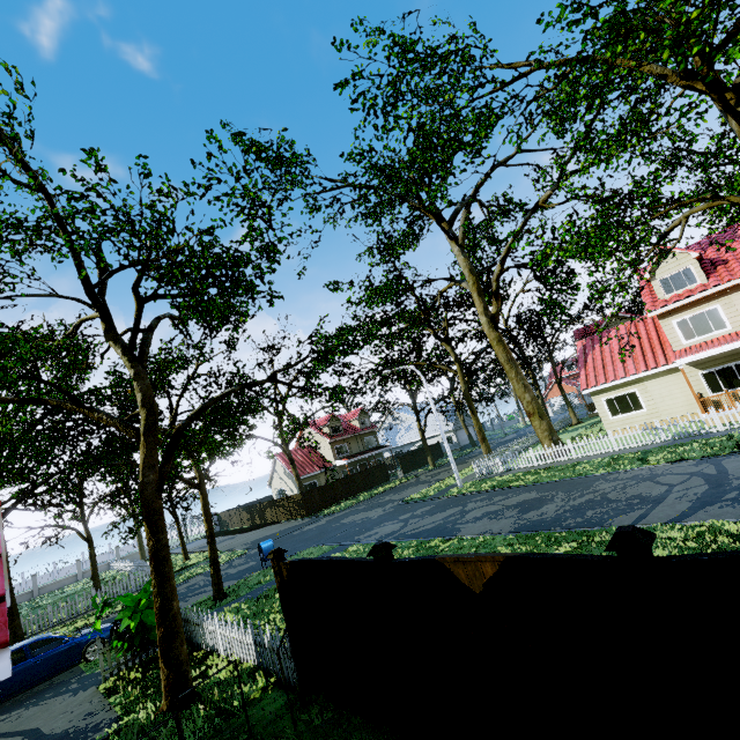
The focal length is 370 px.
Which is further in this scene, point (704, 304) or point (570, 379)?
point (570, 379)

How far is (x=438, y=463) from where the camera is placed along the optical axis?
43.9 m

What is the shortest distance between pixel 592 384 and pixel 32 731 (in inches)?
1091

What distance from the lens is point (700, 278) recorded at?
19.3 m

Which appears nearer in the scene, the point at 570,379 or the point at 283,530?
the point at 283,530

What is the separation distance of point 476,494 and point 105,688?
16825 mm

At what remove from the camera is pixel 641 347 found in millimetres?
22828

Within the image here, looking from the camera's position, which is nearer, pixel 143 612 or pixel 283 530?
pixel 143 612

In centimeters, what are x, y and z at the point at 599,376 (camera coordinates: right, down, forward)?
(1462, 40, 2356)

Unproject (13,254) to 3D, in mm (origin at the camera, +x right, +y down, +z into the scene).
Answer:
(-9211, -2971, 9555)

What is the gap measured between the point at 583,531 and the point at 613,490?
4015 mm

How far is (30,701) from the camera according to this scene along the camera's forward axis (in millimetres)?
10914

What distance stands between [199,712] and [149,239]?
9.77 m

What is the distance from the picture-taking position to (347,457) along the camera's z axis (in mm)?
44438

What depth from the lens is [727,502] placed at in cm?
965

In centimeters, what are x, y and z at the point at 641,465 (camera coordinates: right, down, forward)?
(1156, 407, 1577)

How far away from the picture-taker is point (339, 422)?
152ft

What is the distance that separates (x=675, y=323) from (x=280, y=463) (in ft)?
122

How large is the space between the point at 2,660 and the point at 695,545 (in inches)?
434

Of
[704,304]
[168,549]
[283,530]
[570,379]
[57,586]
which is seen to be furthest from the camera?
[570,379]

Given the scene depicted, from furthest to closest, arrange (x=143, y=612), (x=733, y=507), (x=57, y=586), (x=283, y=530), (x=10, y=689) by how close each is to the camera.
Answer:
(x=57, y=586)
(x=283, y=530)
(x=10, y=689)
(x=143, y=612)
(x=733, y=507)

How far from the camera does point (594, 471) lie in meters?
17.0

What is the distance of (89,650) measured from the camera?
12805mm
